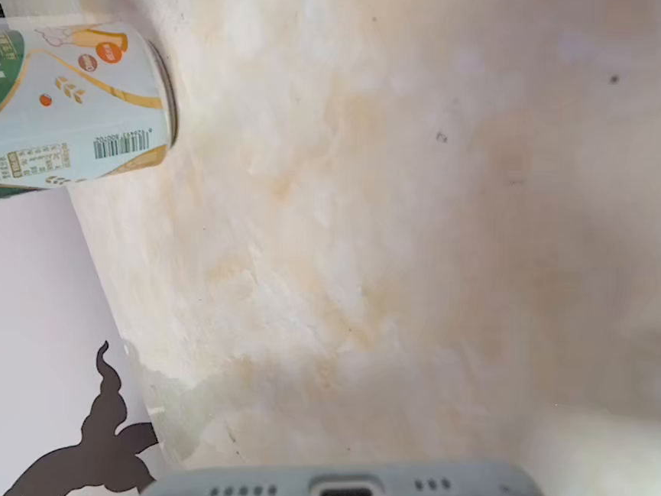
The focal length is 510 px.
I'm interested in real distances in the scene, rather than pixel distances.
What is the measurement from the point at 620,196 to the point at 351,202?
0.279 ft

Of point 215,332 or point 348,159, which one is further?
point 215,332

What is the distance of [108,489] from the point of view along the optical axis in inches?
24.78

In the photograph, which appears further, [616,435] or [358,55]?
[358,55]

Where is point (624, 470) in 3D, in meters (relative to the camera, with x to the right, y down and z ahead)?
(0.065, 0.046, 0.109)

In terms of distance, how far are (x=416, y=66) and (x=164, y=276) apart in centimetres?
28.5

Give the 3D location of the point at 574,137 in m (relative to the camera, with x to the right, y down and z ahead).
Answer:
(0.047, -0.020, 0.101)

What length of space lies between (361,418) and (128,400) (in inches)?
21.68

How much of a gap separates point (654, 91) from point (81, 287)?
2.230ft

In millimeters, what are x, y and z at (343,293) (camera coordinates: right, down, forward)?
(5, 15, 184)

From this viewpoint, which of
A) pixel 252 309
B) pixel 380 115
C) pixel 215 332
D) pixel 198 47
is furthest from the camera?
pixel 215 332

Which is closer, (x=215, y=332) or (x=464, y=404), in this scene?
(x=464, y=404)

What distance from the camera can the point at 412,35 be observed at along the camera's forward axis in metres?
0.128

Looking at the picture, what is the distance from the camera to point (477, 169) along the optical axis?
12.1cm

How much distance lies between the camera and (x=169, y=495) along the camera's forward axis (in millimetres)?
79

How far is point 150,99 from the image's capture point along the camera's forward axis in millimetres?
250

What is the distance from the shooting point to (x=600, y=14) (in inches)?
3.62

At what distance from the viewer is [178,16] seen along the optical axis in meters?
0.235

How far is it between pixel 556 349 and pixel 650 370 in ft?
0.067

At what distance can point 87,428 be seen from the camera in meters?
0.629

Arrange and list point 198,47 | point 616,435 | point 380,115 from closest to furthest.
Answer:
point 616,435 < point 380,115 < point 198,47

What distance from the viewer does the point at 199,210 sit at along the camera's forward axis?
0.277 metres

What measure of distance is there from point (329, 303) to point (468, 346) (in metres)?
0.067
